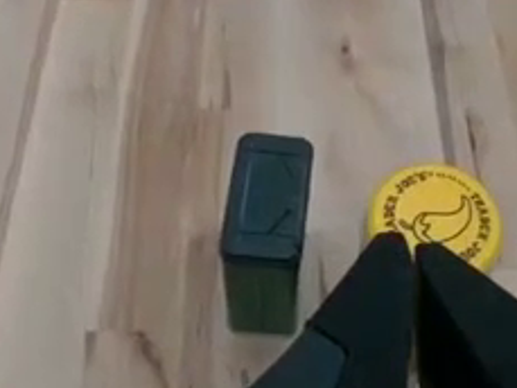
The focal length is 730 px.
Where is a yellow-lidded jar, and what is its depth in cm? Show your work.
Location: (436, 213)
Edges: (375, 191), (503, 229)
Apparent size = √((503 - 375)² + (229 - 191)²) = 134 px
True size ≈ 4.7 cm
Depth = focal length × true size / apparent size = 730 × 4.7 / 134 = 25.6 cm
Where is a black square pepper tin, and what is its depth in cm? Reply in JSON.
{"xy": [267, 231], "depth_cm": 27.8}
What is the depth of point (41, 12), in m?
0.43
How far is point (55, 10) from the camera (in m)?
0.44
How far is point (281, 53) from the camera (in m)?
0.43
